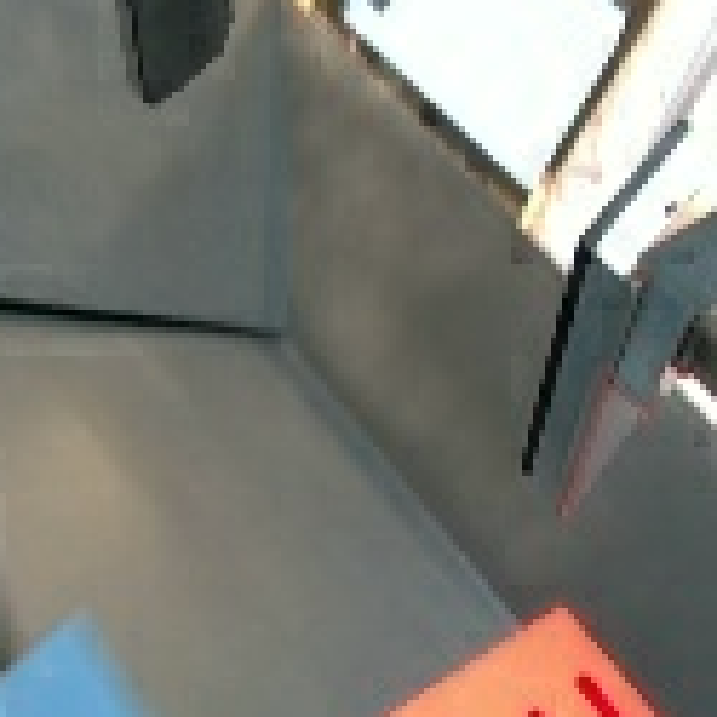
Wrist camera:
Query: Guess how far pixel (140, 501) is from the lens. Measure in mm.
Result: Relative to the camera, pixel (140, 501) sits at a depth of 393 mm.
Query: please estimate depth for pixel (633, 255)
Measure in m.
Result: Looking through the camera, pixel (633, 255) is about 0.109 m away.
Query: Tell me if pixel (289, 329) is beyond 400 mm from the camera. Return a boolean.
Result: True
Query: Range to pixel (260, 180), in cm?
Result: The range from the camera to pixel (260, 180) is 63.6 cm.
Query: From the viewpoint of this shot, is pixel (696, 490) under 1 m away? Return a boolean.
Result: True
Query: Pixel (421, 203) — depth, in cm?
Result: The depth of pixel (421, 203) is 63.1 cm.
